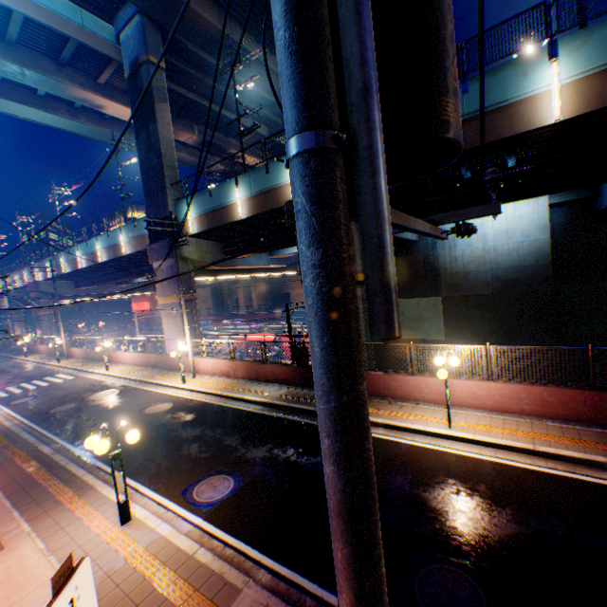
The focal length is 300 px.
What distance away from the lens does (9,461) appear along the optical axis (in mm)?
10500

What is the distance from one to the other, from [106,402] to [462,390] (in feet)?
56.7

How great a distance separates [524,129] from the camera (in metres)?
10.6

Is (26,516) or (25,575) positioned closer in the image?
(25,575)

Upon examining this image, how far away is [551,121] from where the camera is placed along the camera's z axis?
10.2 metres

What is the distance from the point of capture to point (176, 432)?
11.7 meters

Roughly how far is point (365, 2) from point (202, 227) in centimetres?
2152

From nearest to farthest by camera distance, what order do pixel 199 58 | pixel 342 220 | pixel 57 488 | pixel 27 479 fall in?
pixel 342 220 → pixel 57 488 → pixel 27 479 → pixel 199 58

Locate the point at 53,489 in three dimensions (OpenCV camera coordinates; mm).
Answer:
(-7019, 5234, 8523)

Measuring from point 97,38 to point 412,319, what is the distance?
32220mm

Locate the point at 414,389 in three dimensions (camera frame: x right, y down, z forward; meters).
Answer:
(4.22, 3.25, 11.50)

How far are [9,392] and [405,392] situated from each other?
26.1 meters

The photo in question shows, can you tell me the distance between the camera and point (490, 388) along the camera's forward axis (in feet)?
33.0

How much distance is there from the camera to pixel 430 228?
8.27 feet

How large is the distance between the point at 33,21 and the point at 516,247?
35.1m

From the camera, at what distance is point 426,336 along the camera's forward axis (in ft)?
71.8

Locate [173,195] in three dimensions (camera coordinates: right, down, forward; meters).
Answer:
(-9.55, -7.89, 22.23)

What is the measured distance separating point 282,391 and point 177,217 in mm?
15517

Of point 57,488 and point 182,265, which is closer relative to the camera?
point 57,488

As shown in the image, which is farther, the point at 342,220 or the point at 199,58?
the point at 199,58

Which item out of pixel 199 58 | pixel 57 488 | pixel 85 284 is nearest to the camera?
pixel 57 488

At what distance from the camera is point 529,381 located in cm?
940

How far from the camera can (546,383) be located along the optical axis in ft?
30.1
